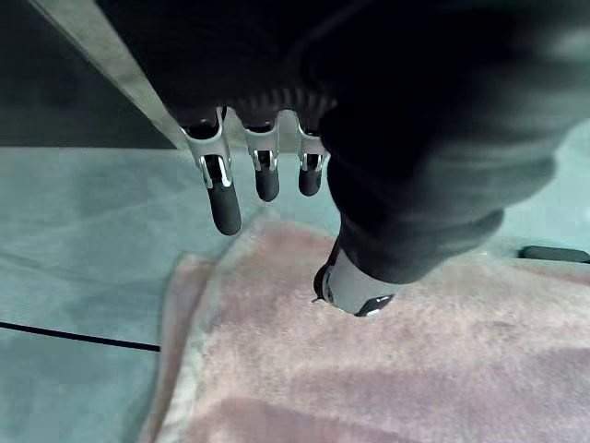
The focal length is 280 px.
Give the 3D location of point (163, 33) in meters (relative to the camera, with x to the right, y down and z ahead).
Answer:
(-0.030, -0.043, 0.061)

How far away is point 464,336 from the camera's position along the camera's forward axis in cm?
22.1

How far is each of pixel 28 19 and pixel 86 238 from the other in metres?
0.173

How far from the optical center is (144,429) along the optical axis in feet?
0.742

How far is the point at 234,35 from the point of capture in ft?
0.198

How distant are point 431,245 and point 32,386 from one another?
1.140 ft

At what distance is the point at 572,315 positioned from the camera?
0.217 metres

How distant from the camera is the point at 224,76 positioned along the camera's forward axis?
7.3 centimetres

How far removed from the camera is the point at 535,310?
0.220 m

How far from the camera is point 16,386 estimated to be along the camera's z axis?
24.4 cm

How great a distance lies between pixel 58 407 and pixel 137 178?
0.692 feet

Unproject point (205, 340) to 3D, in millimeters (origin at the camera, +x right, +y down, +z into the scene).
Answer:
(-80, 90, 230)

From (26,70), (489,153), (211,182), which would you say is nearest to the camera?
(489,153)

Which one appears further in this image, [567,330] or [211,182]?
[567,330]

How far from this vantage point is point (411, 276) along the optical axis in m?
0.079

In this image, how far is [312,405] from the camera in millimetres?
215

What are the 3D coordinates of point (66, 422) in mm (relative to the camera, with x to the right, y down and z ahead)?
(-200, 163, 234)

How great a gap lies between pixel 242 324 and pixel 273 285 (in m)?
0.040

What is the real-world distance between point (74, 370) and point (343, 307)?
10.60 inches

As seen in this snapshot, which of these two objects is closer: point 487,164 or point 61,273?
point 487,164

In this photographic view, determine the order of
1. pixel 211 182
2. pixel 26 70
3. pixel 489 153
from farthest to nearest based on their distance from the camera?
pixel 26 70, pixel 211 182, pixel 489 153

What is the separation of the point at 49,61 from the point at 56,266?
17.5 cm

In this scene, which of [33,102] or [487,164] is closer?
[487,164]
